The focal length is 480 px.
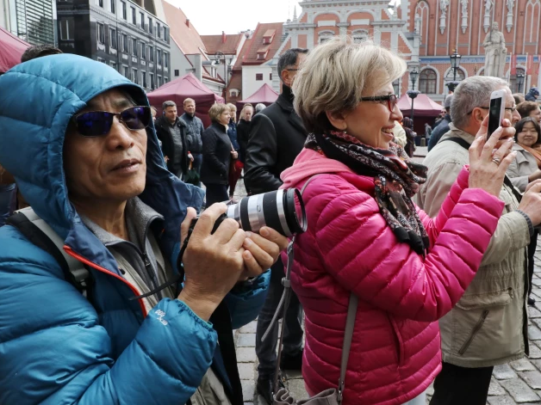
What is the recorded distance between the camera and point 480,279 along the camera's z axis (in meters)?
2.30

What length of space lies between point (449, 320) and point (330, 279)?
41.0 inches

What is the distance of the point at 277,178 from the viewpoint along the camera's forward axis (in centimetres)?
356

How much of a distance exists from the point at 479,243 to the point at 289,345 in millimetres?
2263

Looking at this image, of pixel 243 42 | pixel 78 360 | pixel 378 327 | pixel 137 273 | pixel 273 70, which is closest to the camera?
pixel 78 360

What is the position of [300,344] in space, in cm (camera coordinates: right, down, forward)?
(22, 107, 362)

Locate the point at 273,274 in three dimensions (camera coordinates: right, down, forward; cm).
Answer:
(2, 52, 344)

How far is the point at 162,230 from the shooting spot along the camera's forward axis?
4.85ft

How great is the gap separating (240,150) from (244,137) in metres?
0.56

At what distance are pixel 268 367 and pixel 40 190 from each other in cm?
245

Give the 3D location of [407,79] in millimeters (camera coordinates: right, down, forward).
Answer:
(13255, -11958, 46429)

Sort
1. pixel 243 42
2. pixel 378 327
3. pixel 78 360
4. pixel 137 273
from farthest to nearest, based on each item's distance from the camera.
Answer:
pixel 243 42, pixel 378 327, pixel 137 273, pixel 78 360

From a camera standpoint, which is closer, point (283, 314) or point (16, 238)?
point (16, 238)

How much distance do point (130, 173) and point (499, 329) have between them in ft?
6.39

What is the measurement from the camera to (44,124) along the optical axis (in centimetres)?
108

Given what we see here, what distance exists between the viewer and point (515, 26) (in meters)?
49.7

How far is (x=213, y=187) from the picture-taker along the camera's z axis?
7775 mm

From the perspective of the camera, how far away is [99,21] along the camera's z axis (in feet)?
127

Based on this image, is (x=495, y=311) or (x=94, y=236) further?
(x=495, y=311)

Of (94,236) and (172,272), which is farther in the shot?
(172,272)

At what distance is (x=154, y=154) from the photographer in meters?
1.53

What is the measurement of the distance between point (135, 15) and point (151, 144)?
48.0 metres

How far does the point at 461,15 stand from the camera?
50174 mm
